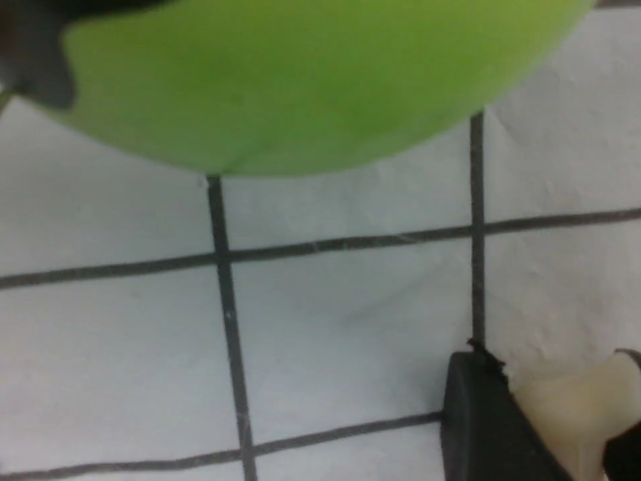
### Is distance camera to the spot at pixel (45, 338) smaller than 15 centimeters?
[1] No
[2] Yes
[2] Yes

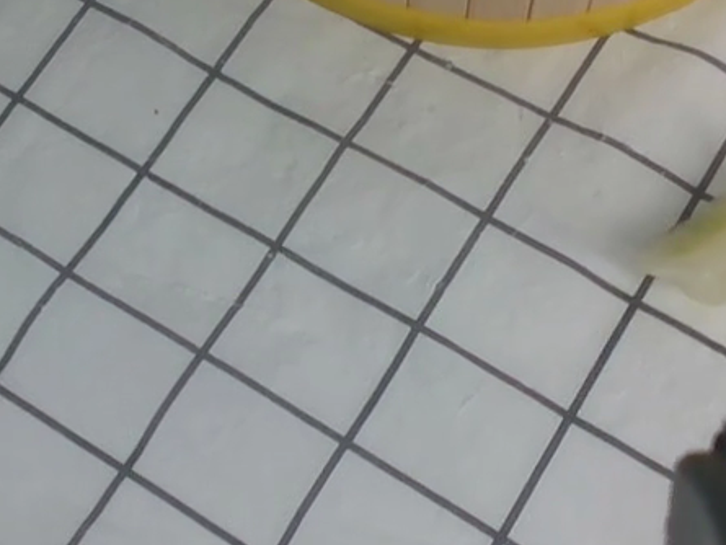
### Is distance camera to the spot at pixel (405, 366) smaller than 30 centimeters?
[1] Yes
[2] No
[2] No

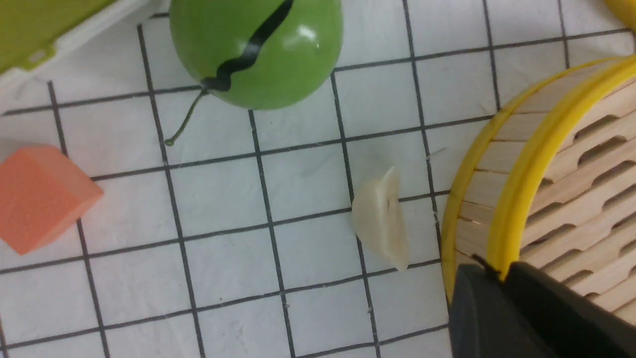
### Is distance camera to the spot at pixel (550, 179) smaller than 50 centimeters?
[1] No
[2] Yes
[2] Yes

